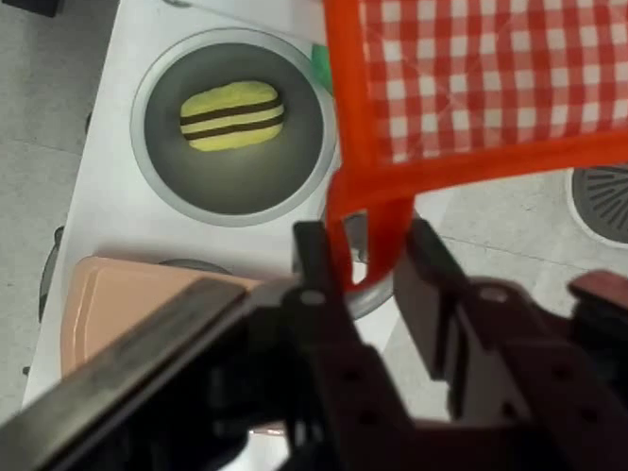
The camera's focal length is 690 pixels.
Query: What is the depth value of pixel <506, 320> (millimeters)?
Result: I'd estimate 123 mm.
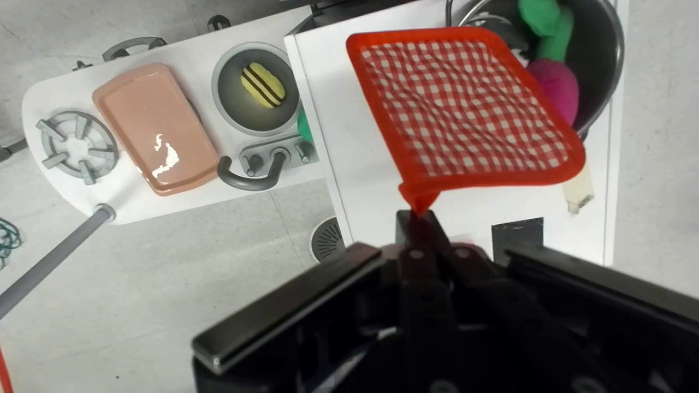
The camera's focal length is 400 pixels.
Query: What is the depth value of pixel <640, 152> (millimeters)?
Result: I'd estimate 1193 mm.
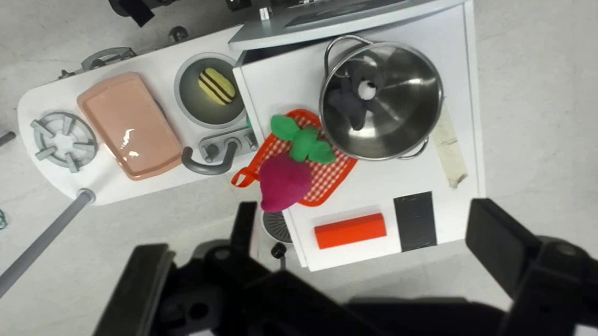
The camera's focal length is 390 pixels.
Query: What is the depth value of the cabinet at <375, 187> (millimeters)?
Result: I'd estimate 481 mm.
